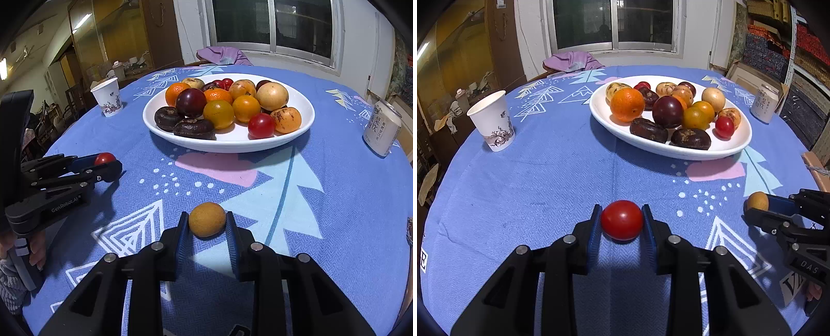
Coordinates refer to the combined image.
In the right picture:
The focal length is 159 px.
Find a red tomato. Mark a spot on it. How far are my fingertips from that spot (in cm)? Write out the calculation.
Where the fingertips would meet: at (620, 211), depth ≈ 13.1 cm
Red tomato: at (622, 219), depth ≈ 10.2 cm
Forward = object depth − fingertip depth = 10.2 − 13.1 = -2.9 cm
Right of the fingertips ≈ 0.1 cm
Down from the fingertips ≈ -0.2 cm
Distance = √(forward² + right² + down²) = √((-2.9)² + 0.1² + (-0.2)²) = 2.9 cm
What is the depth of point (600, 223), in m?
0.108
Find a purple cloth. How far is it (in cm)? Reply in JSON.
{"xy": [572, 61], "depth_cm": 82.0}
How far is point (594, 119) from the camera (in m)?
0.241
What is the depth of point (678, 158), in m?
0.152
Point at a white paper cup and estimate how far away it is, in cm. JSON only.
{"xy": [493, 122], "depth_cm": 16.7}
